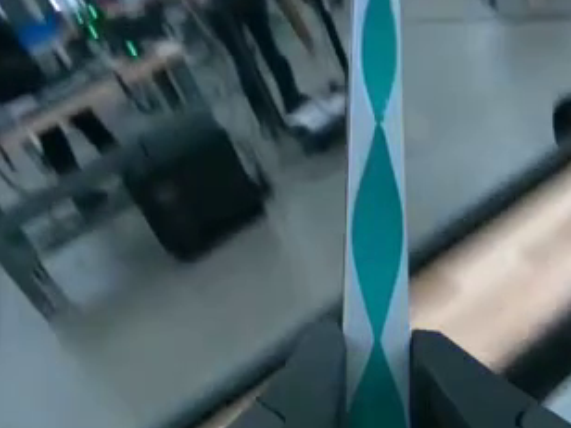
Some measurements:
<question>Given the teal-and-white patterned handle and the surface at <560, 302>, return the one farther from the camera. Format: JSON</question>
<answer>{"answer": "surface at <560, 302>"}</answer>
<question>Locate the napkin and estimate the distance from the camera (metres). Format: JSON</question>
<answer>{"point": null, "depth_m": null}</answer>
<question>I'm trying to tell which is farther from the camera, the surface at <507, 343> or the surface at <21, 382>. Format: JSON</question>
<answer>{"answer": "surface at <21, 382>"}</answer>
